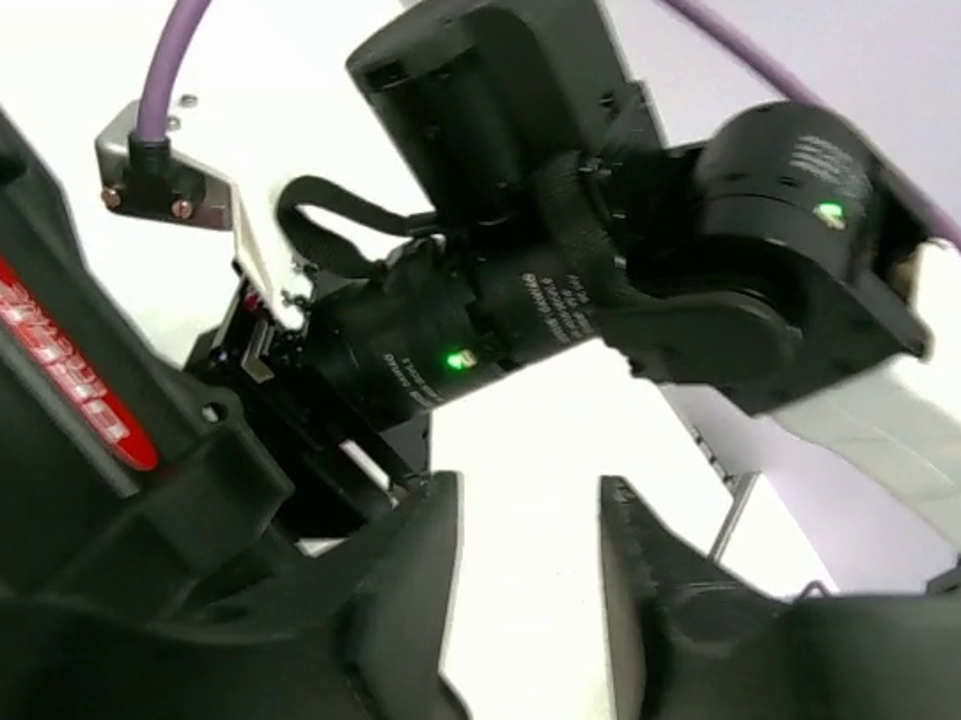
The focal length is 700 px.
In this image, the depth of the red label seen at [98, 405] is roughly 19.2 centimetres.
With the gripper as reference, the red label seen at [98, 405] sits to the left.
